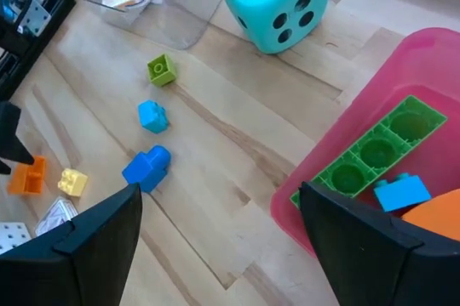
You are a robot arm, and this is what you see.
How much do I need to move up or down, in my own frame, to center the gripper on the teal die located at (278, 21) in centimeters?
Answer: 8 centimetres up.
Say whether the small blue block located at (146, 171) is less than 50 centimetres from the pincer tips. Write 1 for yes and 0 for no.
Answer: 1
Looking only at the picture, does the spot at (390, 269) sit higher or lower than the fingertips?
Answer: Lower.
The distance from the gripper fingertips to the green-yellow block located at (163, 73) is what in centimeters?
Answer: 29 centimetres.
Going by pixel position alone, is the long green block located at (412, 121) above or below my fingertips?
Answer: Above.
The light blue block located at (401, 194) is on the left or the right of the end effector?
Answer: Right.
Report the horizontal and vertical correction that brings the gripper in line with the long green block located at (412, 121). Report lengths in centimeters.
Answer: 16 centimetres right, 0 centimetres up.
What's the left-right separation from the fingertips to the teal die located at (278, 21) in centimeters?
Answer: 7 centimetres right.
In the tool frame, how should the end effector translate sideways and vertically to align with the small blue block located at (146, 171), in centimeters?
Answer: 8 centimetres left, 8 centimetres down.
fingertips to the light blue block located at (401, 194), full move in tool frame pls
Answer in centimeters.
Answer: 14 centimetres right, 5 centimetres down, 9 centimetres forward.
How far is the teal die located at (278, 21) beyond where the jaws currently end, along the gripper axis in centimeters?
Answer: 20 centimetres.
